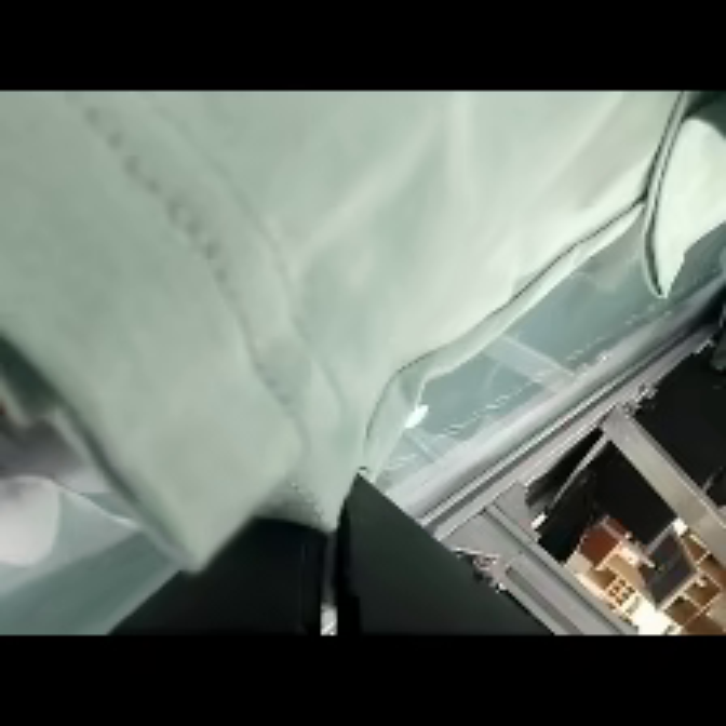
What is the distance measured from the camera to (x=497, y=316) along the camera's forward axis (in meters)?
0.247

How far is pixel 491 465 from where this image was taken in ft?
1.335

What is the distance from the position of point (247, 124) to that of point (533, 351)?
225mm

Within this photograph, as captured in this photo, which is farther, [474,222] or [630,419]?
[630,419]

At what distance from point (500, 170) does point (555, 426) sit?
0.967 feet

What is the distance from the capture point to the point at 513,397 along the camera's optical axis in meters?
0.343

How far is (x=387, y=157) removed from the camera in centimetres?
14.3

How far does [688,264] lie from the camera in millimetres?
433

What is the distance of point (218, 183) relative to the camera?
115 millimetres

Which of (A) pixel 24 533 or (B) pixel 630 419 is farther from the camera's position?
(B) pixel 630 419

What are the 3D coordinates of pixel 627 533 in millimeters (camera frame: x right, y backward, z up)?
(218, -588, -119)

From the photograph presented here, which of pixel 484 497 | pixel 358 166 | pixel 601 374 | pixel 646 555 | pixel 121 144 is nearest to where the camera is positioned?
pixel 121 144

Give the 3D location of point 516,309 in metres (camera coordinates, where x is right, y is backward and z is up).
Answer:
(0.058, -0.253, 0.021)

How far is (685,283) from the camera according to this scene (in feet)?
1.531

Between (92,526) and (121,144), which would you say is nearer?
(121,144)

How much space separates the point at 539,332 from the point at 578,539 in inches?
13.63

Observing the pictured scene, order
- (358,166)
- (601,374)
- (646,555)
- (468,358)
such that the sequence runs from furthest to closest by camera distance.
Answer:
(646,555), (601,374), (468,358), (358,166)

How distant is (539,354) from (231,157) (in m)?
0.237

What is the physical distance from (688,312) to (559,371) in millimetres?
230

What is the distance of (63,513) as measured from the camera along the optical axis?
0.144 meters

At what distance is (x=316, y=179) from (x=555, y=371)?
260mm

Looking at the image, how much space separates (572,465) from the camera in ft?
1.882

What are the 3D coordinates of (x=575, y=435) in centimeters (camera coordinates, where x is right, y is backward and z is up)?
(14.0, -46.0, -3.6)
